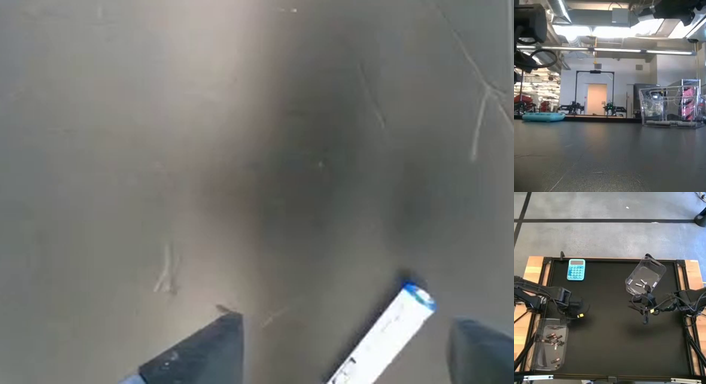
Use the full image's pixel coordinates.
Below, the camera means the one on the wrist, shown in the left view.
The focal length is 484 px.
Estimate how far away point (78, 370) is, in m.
0.15
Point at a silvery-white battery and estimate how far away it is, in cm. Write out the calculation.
Location: (378, 348)
Edges: (363, 337), (392, 361)
Apparent span = sqrt((392 - 363)^2 + (361 - 337)^2) = 38 px
True span ≈ 1.1 cm
Depth = focal length * true span / apparent span = 484 * 1.1 / 38 = 14.0 cm
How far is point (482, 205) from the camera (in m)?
0.13
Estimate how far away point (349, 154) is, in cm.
12.7
